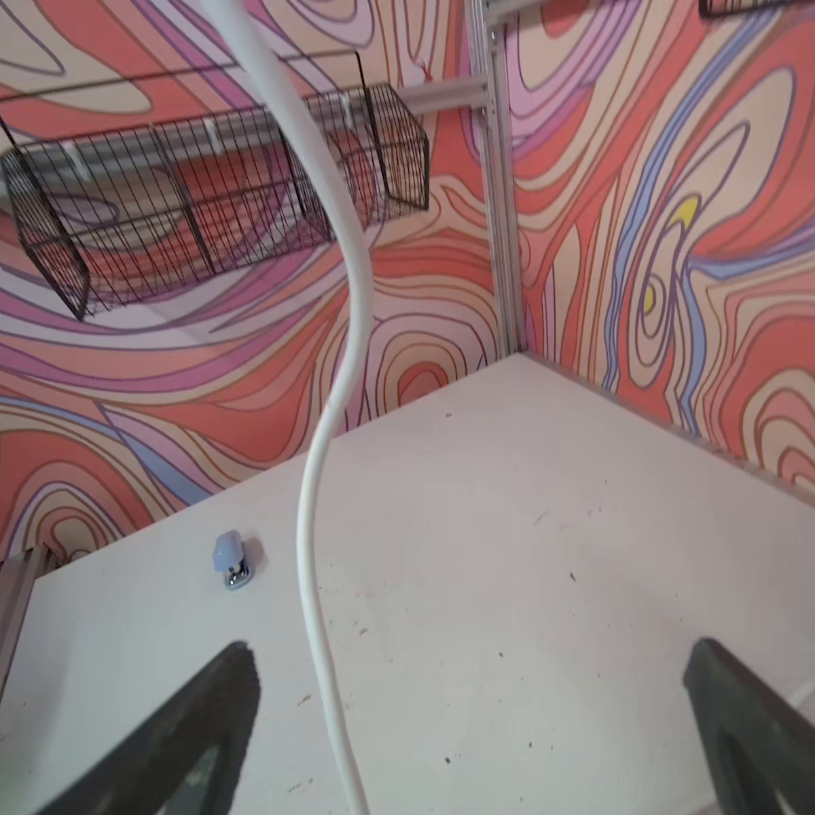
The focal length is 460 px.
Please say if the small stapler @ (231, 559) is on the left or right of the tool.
left
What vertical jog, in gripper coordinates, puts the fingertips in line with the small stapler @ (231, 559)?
down by 24.3 centimeters
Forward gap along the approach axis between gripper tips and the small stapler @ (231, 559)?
28.0 centimeters
